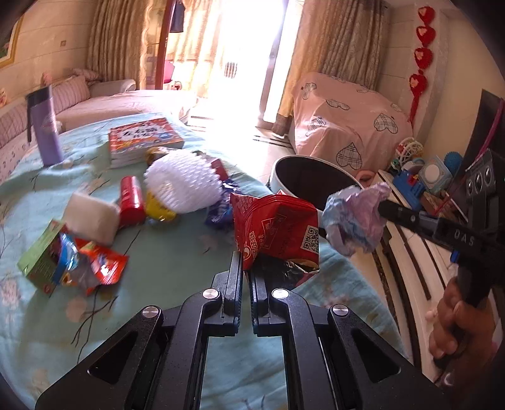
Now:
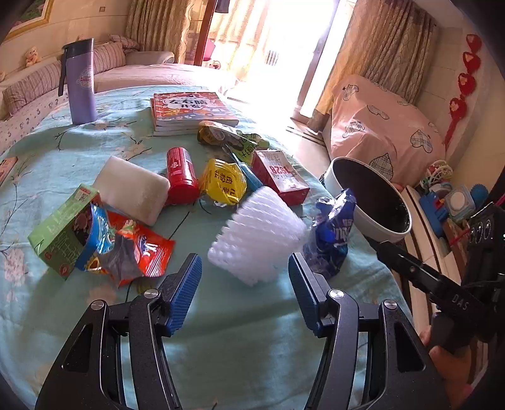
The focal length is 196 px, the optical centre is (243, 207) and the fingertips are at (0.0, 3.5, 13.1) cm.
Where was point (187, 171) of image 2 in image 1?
[135, 196]
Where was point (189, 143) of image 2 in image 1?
[140, 171]
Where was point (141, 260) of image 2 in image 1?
[98, 271]
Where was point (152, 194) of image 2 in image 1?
[105, 219]
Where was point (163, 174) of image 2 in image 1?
[117, 201]
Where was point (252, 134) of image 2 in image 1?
[195, 151]
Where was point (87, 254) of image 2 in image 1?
[59, 271]
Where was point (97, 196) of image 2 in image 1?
[64, 227]
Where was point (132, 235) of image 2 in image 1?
[88, 252]
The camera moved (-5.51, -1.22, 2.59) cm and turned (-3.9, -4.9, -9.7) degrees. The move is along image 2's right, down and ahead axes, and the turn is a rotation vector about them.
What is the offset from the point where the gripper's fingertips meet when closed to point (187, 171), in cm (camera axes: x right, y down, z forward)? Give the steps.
In image 1: (135, 196)
Lens distortion: too large to triangulate
Depth by eye ≈ 21.4 cm
Right of the camera ≈ -6.3 cm
Down from the camera ≈ -4.2 cm
Offset = (right, down, depth) - fingertips = (-6.3, -4.2, 21.4) - (0.0, 3.5, 13.1) = (-6.3, -7.7, 8.3) cm
Between the fingers? no
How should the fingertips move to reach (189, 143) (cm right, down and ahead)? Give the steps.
In image 1: (140, 171)
Lens distortion: too large to triangulate
Depth by eye ≈ 30.1 cm
Right of the camera ≈ -8.8 cm
Down from the camera ≈ -10.5 cm
Offset = (right, down, depth) - fingertips = (-8.8, -10.5, 30.1) - (0.0, 3.5, 13.1) = (-8.8, -14.0, 17.0) cm
Between the fingers? no
